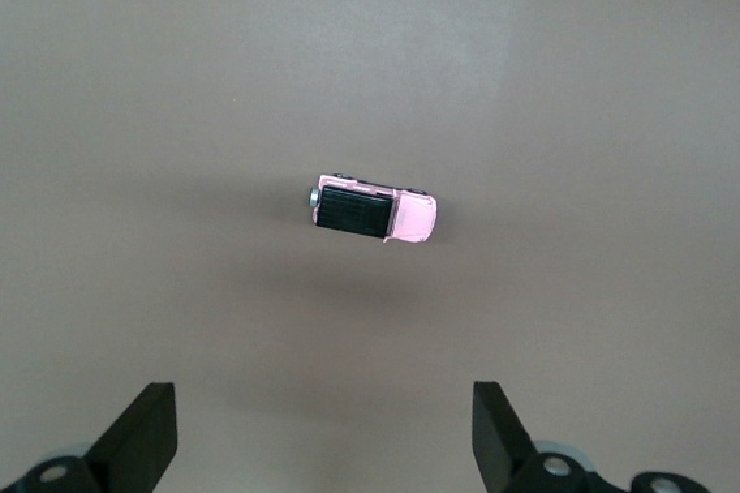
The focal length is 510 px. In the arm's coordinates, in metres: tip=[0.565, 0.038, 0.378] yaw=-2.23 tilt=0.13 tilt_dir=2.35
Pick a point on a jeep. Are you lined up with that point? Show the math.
Jeep: pixel (373, 211)
Going straight down, the gripper lands at: (352, 189)
Error right in the picture ≈ 0.019 m
Error up in the picture ≈ -0.022 m
Picture right, in the arm's axes = (cos(yaw), sin(yaw)) = (cos(-2.23), sin(-2.23)) = (-0.612, -0.790)
Picture up, in the arm's axes = (-sin(yaw), cos(yaw)) = (0.790, -0.612)
Move = error right · picture right + error up · picture up = 0.019 · (-0.612, -0.790) + (-0.022) · (0.790, -0.612) = (-0.029, -0.002) m
Goal = tip + move = (0.565, 0.038) + (-0.029, -0.002) = (0.536, 0.036) m
Length of the move = √((-0.029)² + (-0.002)²) = 0.029 m
Lined up (within 0.02 m)? 0.029 ≥ 0.02, so no
